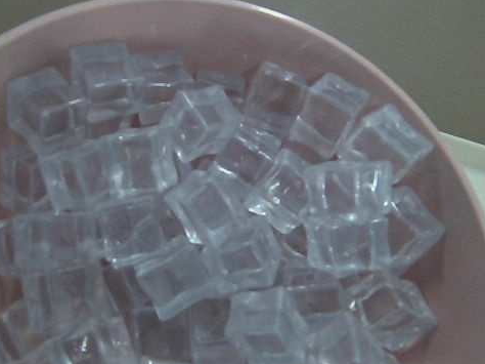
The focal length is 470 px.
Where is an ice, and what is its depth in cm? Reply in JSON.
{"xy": [384, 136], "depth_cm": 17.9}
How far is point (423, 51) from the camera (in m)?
0.324
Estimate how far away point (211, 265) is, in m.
0.176
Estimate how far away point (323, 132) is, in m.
0.186
